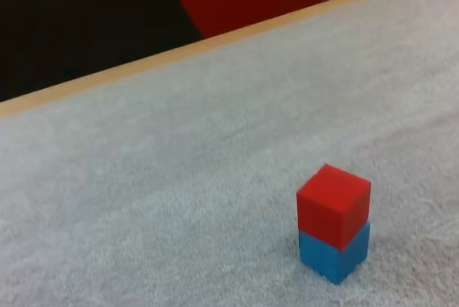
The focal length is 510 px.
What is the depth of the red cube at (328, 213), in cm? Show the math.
True span ≈ 5.3 cm
Endpoints: (317, 237), (348, 172)
Span in pixels = √((348 - 317)² + (237 - 172)²) = 72 px
Depth = focal length × true span / span in pixels = 510 × 5.3 / 72 = 37.5 cm
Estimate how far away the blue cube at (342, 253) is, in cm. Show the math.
True span ≈ 5.3 cm
Endpoints: (301, 259), (366, 251)
Span in pixels = √((366 - 301)² + (259 - 251)²) = 65 px
Depth = focal length × true span / span in pixels = 510 × 5.3 / 65 = 41.6 cm
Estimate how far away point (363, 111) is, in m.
0.571
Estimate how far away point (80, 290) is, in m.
0.423
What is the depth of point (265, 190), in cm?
49.0
